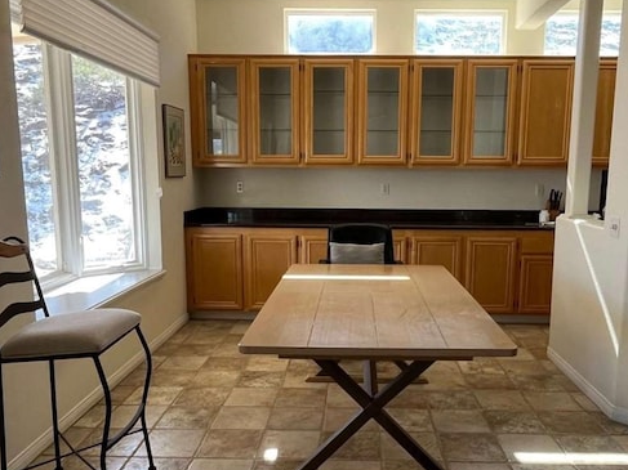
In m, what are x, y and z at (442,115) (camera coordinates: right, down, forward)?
(1.12, -1.04, 4.74)

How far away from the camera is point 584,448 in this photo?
2.48m

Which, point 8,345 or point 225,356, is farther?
point 225,356

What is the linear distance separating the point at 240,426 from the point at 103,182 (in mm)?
1887

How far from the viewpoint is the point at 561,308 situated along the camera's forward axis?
3.53 metres

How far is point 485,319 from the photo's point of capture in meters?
2.18

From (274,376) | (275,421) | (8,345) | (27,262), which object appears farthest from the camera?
(274,376)

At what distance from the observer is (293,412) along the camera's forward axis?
295 cm

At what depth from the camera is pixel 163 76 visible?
13.8 feet

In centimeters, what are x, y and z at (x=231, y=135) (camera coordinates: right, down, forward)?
(-72, -87, 491)

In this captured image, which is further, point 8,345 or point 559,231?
point 559,231

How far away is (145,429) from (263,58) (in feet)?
11.1

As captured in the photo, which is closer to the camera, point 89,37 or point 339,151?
point 89,37

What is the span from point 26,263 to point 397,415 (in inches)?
77.3

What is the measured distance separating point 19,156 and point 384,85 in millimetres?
3126

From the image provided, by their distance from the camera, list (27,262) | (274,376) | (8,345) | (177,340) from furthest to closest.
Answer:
(177,340), (274,376), (27,262), (8,345)

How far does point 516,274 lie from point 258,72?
2.81m

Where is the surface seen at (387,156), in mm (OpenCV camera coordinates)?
(650, -689, 4816)

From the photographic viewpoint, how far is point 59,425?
2733mm

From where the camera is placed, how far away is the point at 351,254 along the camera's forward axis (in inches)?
140

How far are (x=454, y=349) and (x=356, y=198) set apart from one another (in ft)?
11.2

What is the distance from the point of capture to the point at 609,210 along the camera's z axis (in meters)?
2.89

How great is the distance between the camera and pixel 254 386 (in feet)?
10.9
